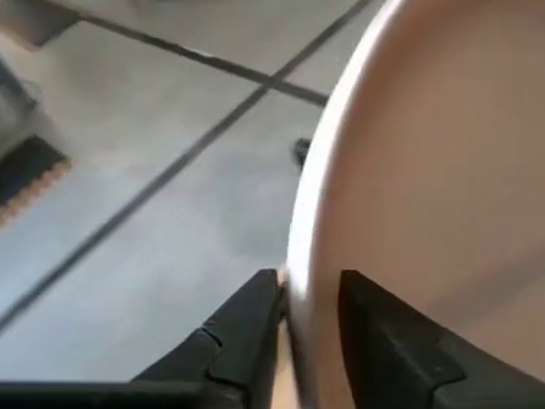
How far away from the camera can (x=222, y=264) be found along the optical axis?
1.657m

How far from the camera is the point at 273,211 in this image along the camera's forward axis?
1756 mm

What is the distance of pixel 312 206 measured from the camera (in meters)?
0.094

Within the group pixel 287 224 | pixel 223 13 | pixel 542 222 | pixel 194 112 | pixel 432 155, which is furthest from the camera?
pixel 223 13

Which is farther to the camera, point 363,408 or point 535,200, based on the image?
point 535,200

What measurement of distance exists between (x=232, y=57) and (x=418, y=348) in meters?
2.630

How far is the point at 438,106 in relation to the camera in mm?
128

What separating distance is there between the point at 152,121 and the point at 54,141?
0.584 metres

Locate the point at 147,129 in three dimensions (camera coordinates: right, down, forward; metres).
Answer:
(-0.623, -0.371, 2.337)

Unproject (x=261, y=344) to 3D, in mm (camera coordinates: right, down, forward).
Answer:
(-2, 21, 70)

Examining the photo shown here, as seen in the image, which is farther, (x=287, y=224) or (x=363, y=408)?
(x=287, y=224)

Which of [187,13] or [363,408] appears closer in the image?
[363,408]

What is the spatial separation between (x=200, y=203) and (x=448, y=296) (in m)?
1.792

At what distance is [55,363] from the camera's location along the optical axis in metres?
1.584

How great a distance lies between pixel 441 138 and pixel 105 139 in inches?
96.14

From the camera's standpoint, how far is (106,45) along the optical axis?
10.097 feet

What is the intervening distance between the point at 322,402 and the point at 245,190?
1.782 metres

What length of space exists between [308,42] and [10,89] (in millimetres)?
1776

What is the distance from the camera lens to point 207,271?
165.6cm

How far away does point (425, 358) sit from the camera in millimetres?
65

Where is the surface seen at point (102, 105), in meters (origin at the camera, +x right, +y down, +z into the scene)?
(-0.949, -0.553, 2.613)

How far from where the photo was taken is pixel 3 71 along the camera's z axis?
271.3cm

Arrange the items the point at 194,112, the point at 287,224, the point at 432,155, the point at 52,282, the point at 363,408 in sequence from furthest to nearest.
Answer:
the point at 194,112 > the point at 52,282 > the point at 287,224 > the point at 432,155 > the point at 363,408
